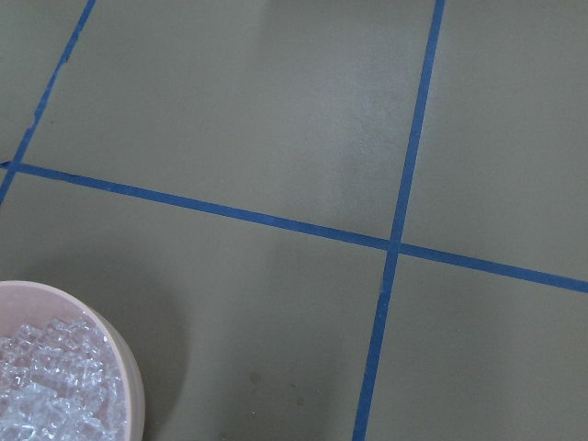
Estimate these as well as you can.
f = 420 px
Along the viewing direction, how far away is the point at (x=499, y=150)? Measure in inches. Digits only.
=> 16.3
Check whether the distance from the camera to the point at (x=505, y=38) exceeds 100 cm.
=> No.
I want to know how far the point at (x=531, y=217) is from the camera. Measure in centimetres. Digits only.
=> 39.2
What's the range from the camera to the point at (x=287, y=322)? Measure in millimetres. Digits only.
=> 381
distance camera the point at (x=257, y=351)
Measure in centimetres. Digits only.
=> 37.5
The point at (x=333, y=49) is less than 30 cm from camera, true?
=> No.
